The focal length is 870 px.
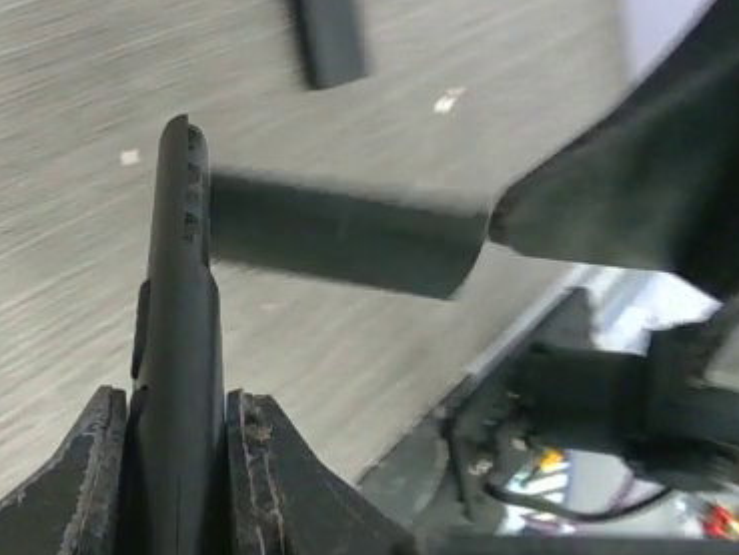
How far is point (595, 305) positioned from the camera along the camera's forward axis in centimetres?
65.7

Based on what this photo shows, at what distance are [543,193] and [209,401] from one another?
0.379ft

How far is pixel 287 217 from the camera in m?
0.193

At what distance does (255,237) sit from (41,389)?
5.18 inches

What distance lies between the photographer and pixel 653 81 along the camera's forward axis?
0.228m

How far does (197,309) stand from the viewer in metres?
0.140

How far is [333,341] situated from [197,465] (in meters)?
0.308

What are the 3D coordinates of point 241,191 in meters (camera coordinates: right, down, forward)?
(-0.029, -0.019, 0.191)

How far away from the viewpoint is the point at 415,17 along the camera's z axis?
18.58 inches

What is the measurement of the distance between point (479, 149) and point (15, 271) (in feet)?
1.067

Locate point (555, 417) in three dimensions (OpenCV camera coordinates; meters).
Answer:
(0.108, 0.084, 0.542)

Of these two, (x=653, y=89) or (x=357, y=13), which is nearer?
(x=653, y=89)

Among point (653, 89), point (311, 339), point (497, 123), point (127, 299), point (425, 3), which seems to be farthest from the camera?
point (497, 123)

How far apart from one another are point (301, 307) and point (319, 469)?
291mm

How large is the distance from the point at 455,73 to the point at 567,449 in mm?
235

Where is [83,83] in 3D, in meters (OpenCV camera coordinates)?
(-0.100, -0.069, 0.293)

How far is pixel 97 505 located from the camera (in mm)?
87

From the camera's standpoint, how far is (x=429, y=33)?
48.2 cm

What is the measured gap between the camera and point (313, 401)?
404 mm

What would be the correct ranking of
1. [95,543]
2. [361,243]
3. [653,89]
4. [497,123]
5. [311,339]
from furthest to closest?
[497,123]
[311,339]
[653,89]
[361,243]
[95,543]

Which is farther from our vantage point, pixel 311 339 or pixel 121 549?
pixel 311 339

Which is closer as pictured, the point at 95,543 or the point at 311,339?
the point at 95,543

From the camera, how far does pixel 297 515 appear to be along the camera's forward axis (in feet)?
0.290
